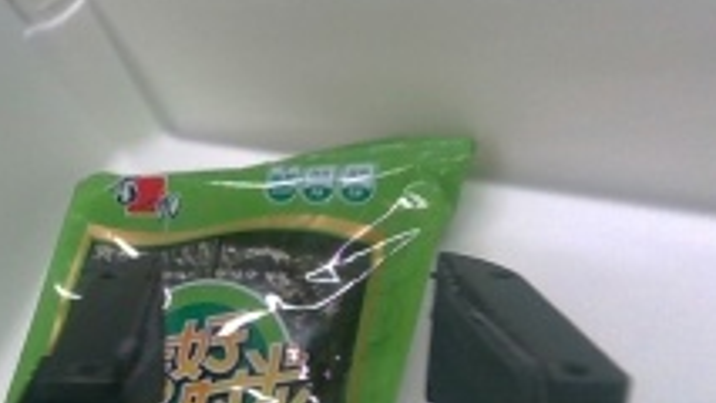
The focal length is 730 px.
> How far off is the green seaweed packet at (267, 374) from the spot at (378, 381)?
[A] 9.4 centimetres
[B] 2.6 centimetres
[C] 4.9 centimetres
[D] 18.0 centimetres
[B] 2.6 centimetres
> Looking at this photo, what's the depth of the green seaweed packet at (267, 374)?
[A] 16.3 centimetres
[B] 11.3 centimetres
[A] 16.3 centimetres
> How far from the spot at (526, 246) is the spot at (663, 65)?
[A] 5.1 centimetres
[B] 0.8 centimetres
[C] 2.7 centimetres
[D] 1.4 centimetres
[A] 5.1 centimetres
